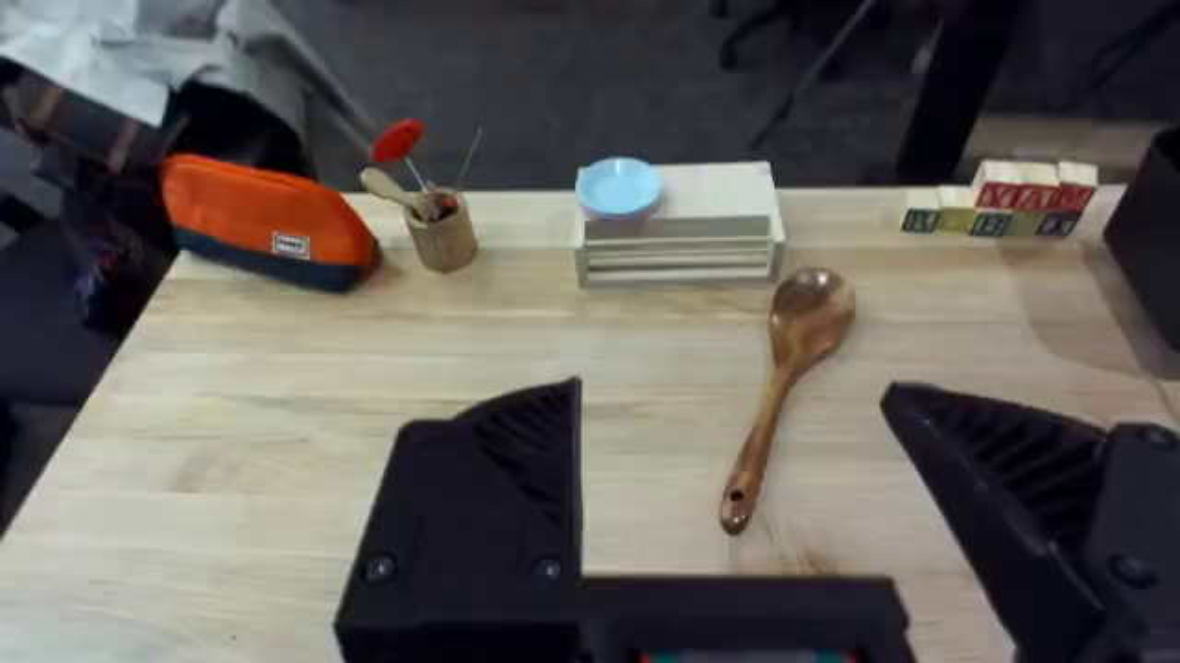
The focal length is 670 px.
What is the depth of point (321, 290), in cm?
65.8
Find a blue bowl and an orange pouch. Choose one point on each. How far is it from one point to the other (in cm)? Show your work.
Blue bowl: at (618, 186), depth ≈ 61.5 cm
Orange pouch: at (259, 220), depth ≈ 63.3 cm
Gap across the image ≈ 33.9 cm
Depth gap = 63.3 - 61.5 = 1.8 cm
Distance = √(gap across the image² + depth gap²) = √(33.9² + 1.8²) = 33.9 cm
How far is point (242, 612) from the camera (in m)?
0.470
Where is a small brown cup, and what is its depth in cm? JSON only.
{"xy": [439, 232], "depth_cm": 62.8}
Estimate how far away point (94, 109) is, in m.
1.020
